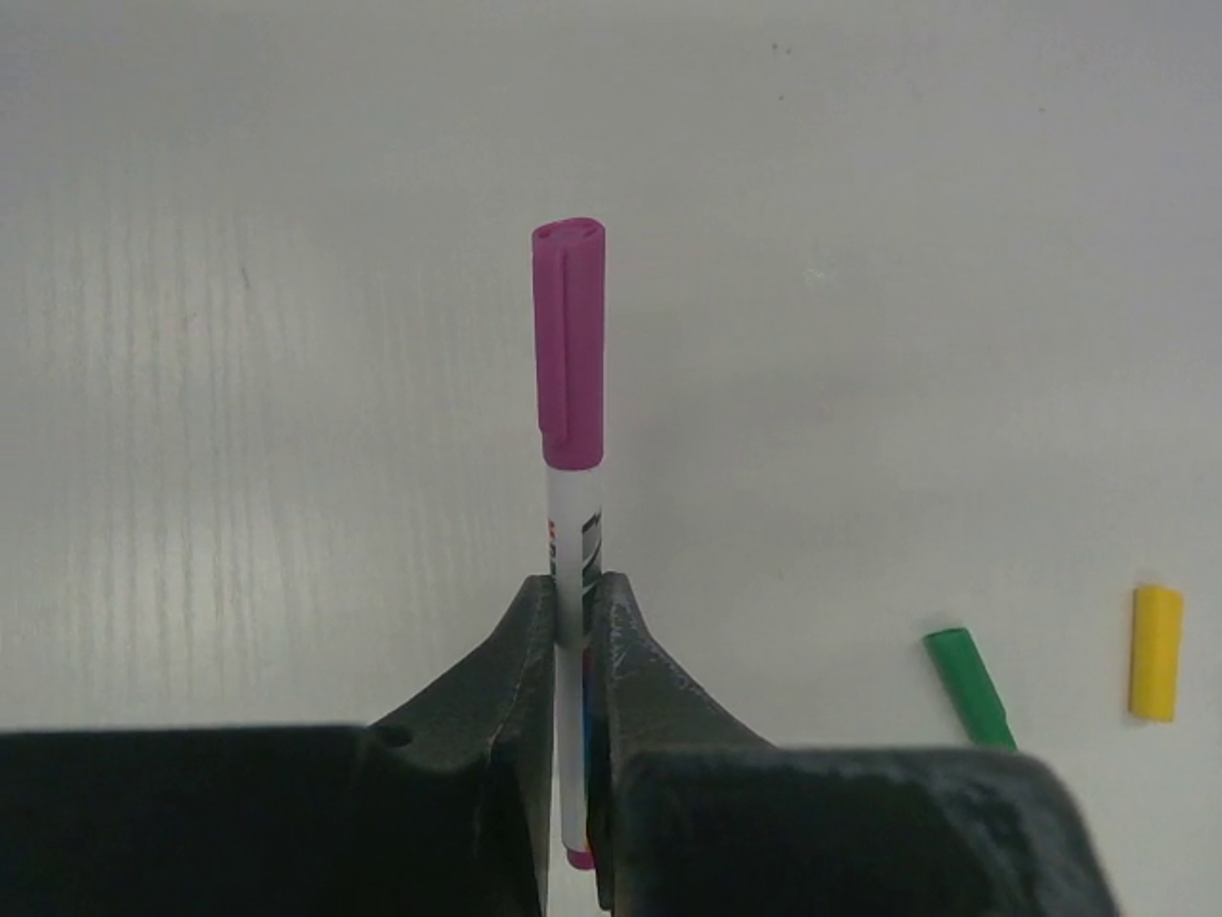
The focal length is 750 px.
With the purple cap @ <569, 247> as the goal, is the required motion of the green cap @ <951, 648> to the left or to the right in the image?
left
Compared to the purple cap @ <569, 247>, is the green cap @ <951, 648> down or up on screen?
down
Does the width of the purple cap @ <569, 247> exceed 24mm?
no
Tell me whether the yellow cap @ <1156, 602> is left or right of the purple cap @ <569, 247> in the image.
right
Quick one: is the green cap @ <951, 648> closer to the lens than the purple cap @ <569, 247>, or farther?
farther
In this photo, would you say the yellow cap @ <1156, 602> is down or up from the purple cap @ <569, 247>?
down
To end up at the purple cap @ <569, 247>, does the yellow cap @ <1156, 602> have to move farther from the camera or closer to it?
closer
